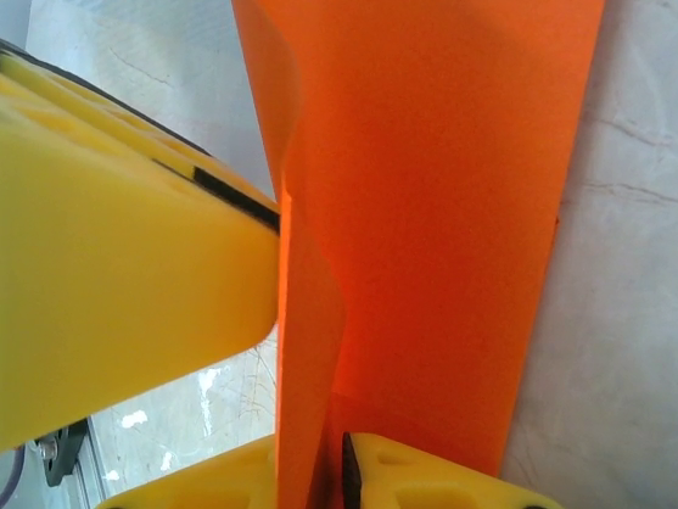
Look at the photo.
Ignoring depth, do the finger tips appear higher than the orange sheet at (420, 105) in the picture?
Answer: no
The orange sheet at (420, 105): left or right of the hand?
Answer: right
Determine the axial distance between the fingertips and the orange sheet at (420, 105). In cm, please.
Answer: 2.3 cm
